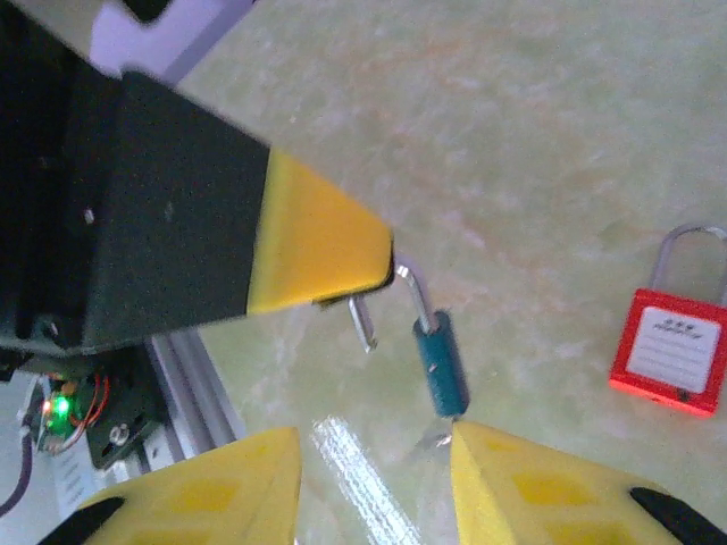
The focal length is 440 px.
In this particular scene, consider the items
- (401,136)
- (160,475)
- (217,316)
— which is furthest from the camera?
(401,136)

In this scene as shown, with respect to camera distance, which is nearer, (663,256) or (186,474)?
(186,474)

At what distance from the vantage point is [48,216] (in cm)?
9.2

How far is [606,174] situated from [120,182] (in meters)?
0.244

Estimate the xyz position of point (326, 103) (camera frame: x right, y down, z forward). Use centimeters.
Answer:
(-3.4, -14.2, 37.0)

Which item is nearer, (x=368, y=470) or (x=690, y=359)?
(x=690, y=359)

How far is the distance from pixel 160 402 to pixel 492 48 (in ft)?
1.159

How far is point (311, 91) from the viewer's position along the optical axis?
0.385 m

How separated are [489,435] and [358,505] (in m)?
0.188

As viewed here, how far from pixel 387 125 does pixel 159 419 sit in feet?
0.900

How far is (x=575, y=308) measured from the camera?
8.92 inches

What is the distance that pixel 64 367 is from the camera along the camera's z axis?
0.331 meters

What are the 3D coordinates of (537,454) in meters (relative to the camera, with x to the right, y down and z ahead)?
(0.029, 0.030, 0.073)

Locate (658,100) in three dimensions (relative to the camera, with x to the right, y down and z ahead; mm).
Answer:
(164, -97, 246)

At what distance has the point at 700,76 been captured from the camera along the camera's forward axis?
0.241 m

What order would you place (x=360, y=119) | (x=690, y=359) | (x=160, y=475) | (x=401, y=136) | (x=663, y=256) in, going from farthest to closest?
(x=360, y=119) → (x=401, y=136) → (x=663, y=256) → (x=690, y=359) → (x=160, y=475)

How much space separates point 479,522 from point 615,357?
17.4 cm

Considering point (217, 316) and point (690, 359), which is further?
point (690, 359)

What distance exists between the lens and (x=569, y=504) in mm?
62

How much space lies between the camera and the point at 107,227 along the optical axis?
8.5 cm

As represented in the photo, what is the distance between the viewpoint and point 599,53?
0.273 meters

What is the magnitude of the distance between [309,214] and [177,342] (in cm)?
30.7

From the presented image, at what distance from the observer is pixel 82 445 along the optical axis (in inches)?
13.77
